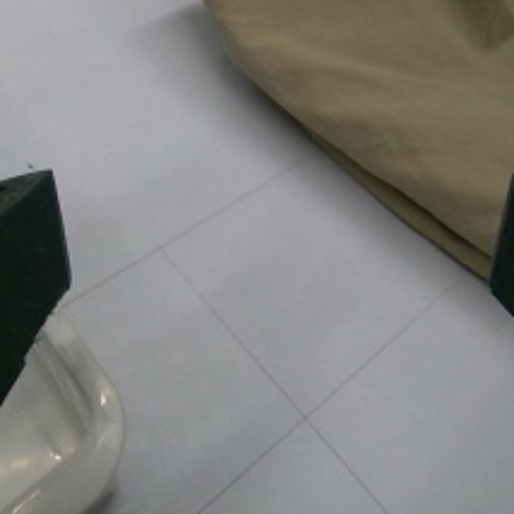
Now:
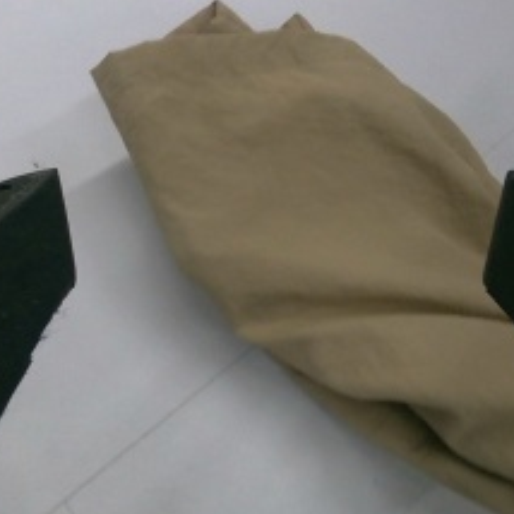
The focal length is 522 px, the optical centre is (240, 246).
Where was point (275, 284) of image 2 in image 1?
[342, 72]
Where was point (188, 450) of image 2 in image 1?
[266, 219]
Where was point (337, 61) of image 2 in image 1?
out of view
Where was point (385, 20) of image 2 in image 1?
out of view
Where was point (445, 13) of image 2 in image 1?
out of view
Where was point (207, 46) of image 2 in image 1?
out of view
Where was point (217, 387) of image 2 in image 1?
[289, 178]
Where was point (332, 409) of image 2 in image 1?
[394, 194]
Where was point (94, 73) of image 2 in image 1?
out of view
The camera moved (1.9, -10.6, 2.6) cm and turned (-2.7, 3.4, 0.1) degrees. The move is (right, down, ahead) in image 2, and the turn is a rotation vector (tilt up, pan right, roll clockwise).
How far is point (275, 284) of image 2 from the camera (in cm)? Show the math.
Match in image 1: (342, 72)
Lens distortion: small
Corrected for the turn = (342, 72) rotated by (2.7, -3.4, -0.1) degrees = (311, 46)
Shift in y = 46 − 284 = -238 px
Pixels from centre = 46 − 246 = -200 px
Depth = (focal length × move down − pixels from centre × move ahead) / shift = (522 × (-10.6) − (-200) × 2.6) / (-238) = (-5533.2 − (-520)) / (-238) = -5013.2 / (-238) = 21.1 cm
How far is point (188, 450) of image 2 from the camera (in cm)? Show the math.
Match in image 1: (266, 219)
Lens distortion: small
Corrected for the turn = (266, 219) rotated by (2.7, -3.4, -0.1) degrees = (235, 194)
Shift in y = 194 − 450 = -256 px
Pixels from centre = 194 − 246 = -52 px
Depth = (focal length × move down − pixels from centre × move ahead) / shift = (522 × (-10.6) − (-52) × 2.6) / (-256) = (-5533.2 − (-135.2)) / (-256) = -5398 / (-256) = 21.1 cm
